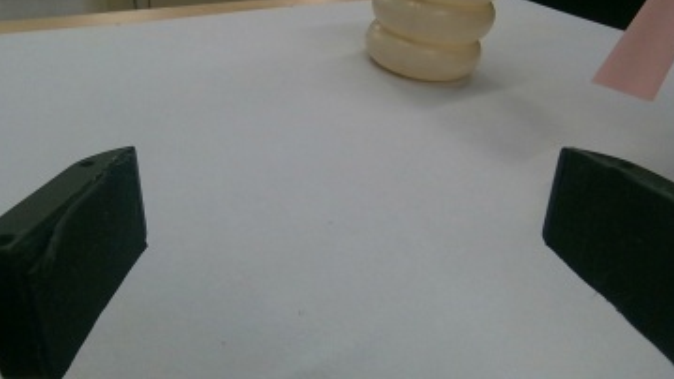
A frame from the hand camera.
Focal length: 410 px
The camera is 5.9 in above the table.
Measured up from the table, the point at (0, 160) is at 0.0 in.
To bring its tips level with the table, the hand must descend 3.3 in.
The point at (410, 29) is 1.8 in above the table.
